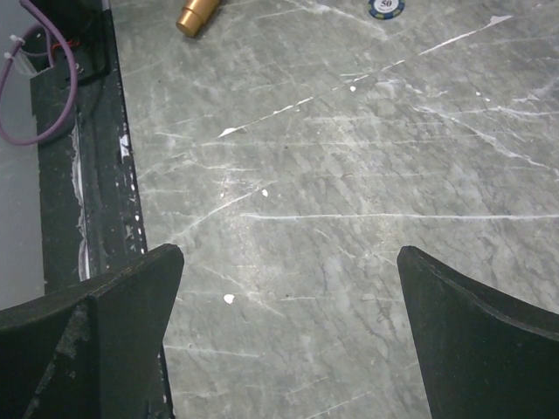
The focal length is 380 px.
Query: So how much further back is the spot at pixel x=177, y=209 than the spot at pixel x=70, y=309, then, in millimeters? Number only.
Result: 315
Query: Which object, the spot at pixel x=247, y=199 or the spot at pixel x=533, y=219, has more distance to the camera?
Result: spot at pixel x=247, y=199
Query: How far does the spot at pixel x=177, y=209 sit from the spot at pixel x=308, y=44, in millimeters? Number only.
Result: 235
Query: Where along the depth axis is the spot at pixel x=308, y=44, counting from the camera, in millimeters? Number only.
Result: 426
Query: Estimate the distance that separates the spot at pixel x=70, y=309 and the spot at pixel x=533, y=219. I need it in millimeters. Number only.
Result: 337
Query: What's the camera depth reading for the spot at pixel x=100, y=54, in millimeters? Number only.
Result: 499
